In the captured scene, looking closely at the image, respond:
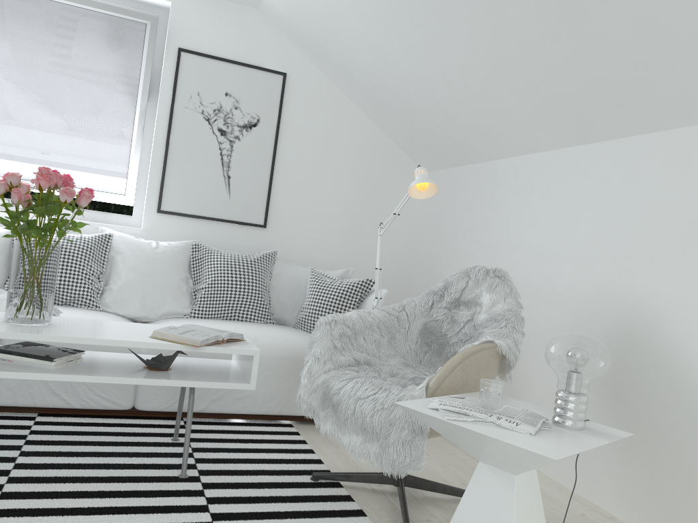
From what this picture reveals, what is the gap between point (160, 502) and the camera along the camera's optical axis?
208 centimetres

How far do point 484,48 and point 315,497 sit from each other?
2.12 m

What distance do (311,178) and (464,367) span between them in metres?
2.45

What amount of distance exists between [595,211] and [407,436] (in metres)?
1.50

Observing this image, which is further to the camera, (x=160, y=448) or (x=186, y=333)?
(x=160, y=448)

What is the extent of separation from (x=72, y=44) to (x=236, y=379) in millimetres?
2549

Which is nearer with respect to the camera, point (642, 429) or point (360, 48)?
point (642, 429)

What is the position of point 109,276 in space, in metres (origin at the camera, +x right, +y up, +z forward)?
(-1.35, -0.09, 3.40)

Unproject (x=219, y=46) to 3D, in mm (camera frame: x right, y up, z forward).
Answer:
(-856, 1418, 3986)

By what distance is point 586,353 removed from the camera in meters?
1.70

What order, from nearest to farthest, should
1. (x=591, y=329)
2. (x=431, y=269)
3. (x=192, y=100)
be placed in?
(x=591, y=329) → (x=192, y=100) → (x=431, y=269)

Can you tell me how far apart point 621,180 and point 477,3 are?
1010mm

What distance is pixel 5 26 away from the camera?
358 centimetres

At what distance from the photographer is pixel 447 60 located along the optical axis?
123 inches

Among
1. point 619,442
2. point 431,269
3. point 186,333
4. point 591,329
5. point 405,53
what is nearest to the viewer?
point 186,333

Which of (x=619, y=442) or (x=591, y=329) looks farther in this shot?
(x=591, y=329)

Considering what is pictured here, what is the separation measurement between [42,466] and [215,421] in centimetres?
94

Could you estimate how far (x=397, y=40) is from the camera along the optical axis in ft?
10.7

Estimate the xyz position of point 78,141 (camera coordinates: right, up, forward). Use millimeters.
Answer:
(-1809, 801, 4046)

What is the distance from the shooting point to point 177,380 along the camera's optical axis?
2288 mm

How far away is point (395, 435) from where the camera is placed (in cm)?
206

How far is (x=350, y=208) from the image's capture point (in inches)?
172

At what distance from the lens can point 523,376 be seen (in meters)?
3.19
